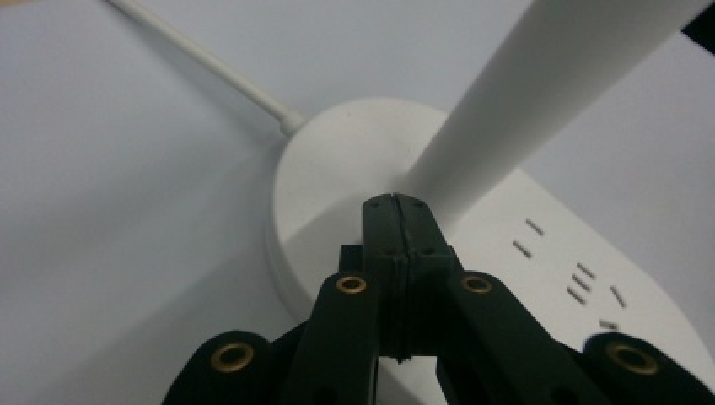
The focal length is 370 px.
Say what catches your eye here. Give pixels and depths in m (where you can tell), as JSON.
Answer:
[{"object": "white cord", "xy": [206, 59]}, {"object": "white stem", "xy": [521, 102], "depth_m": 0.073}]

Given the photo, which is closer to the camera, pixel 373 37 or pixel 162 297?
pixel 162 297

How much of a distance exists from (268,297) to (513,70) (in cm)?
10.2

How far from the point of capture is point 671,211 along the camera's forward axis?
0.708 feet

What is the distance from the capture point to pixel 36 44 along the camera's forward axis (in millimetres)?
149

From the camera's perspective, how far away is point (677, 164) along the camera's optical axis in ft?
0.791

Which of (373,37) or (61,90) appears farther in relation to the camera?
(373,37)

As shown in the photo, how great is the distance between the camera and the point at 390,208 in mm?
94

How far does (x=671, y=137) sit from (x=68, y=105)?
354 millimetres

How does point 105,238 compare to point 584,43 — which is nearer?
point 584,43

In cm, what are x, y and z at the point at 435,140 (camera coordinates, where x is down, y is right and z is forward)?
(-1.6, 2.1, 9.6)

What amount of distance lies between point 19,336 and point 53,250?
26 mm

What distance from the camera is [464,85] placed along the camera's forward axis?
0.710ft

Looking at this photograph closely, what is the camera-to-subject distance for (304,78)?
0.183 metres

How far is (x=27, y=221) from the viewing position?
11.8cm

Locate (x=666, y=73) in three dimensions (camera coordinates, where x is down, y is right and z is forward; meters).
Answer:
(-0.106, 0.257, 0.299)

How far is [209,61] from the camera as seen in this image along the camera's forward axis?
0.155 m

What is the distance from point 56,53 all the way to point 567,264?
8.65 inches
